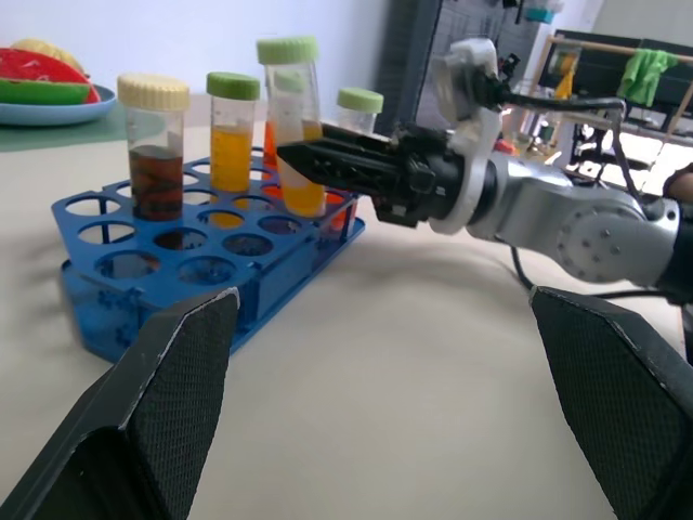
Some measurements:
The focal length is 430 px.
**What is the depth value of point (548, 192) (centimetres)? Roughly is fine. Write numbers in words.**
Twenty-eight centimetres.

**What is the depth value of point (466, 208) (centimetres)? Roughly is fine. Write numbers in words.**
Twenty-eight centimetres.

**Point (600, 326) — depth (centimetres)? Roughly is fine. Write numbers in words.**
Seven centimetres.

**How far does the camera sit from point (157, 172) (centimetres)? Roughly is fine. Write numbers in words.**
Twenty-four centimetres.

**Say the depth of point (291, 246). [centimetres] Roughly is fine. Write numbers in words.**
Twenty-five centimetres.

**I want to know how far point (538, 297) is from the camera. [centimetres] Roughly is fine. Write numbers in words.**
Ten centimetres.

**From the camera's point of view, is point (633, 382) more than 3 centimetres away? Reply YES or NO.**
YES.

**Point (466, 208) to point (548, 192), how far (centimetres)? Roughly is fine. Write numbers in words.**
Six centimetres.

